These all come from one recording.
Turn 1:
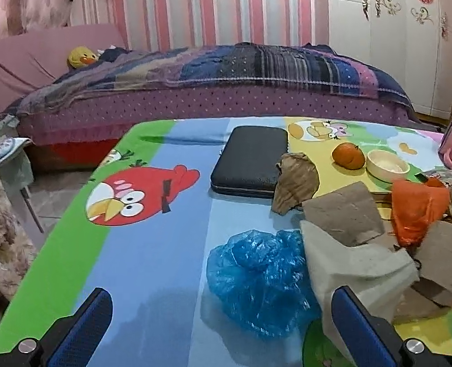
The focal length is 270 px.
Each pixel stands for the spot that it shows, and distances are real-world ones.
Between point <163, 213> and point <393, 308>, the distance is 21.5 centimeters.
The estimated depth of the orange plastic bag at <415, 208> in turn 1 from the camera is 19.9 centimeters.
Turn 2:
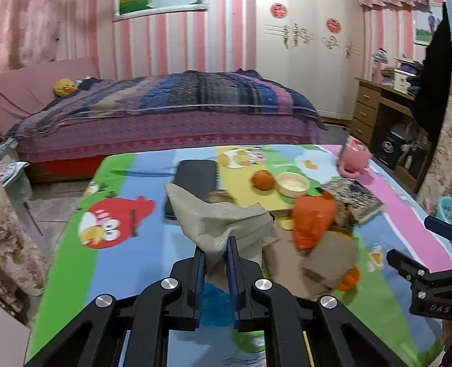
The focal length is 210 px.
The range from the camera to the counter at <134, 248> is 25.6 centimeters.
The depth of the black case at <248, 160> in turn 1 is 30.8 centimeters.
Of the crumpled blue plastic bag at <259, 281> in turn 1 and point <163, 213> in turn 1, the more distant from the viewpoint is point <163, 213> in turn 1.
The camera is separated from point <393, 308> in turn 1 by 13.1 centimeters.
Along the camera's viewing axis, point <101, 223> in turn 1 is 24.8 centimeters out.
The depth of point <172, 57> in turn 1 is 159.0 centimeters.
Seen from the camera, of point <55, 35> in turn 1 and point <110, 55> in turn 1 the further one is point <110, 55> in turn 1.
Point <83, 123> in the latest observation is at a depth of 98.8 centimeters.
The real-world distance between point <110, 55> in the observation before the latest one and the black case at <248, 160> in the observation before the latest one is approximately 249.8 centimeters.
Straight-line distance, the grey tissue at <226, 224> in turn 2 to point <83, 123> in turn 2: 124.8 centimeters.
